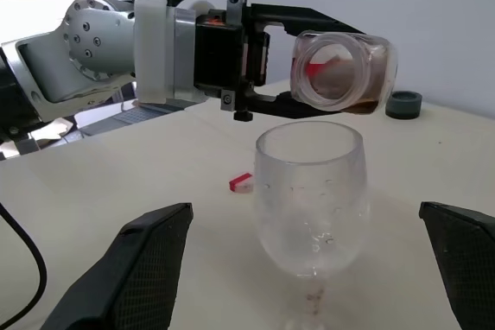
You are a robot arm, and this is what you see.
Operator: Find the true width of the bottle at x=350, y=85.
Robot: roughly 4.2 centimeters
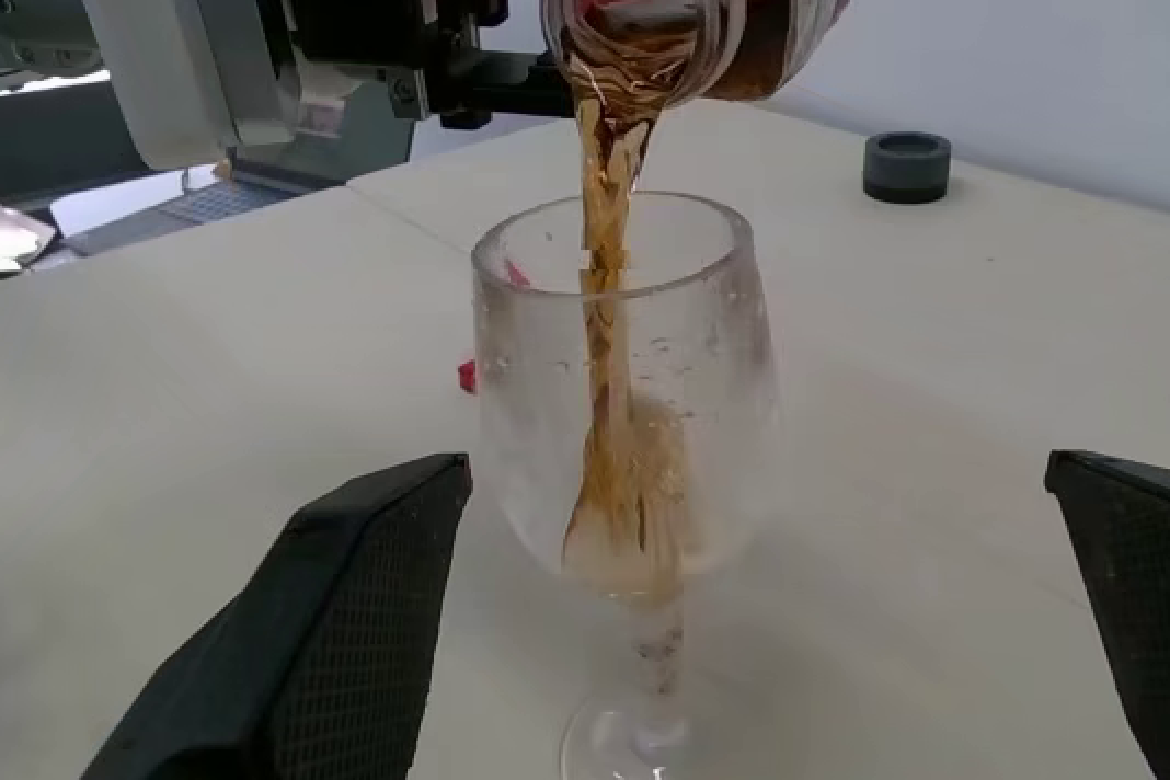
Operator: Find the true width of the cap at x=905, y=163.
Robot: roughly 6.3 centimeters
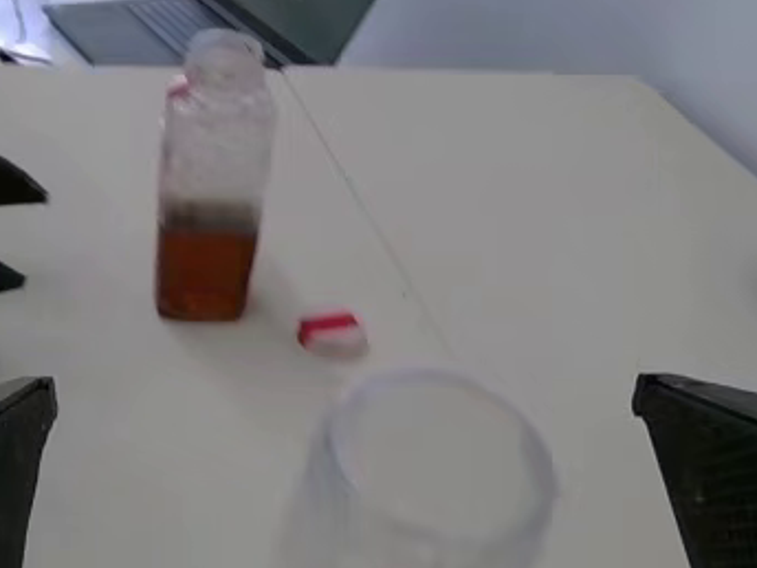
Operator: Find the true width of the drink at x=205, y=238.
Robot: roughly 5.1 centimeters
